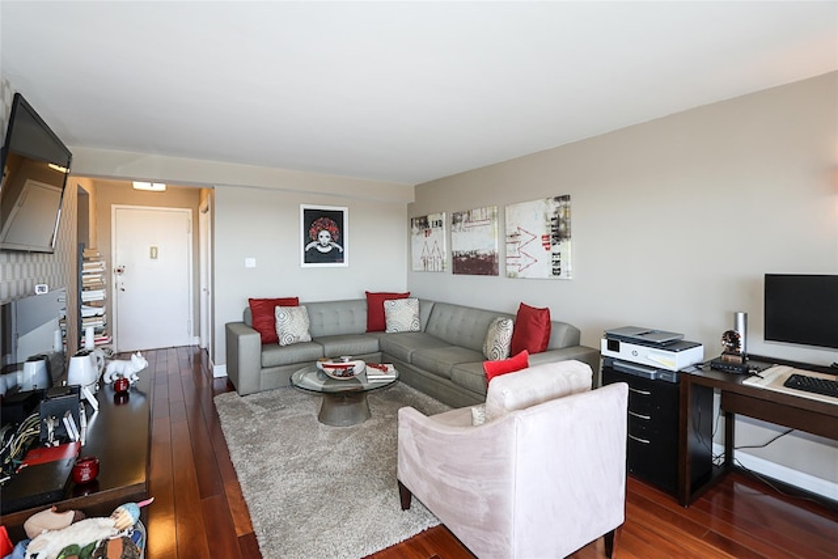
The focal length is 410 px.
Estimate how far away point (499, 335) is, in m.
3.484
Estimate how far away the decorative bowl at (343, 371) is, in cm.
327.7
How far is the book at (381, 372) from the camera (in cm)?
331.6
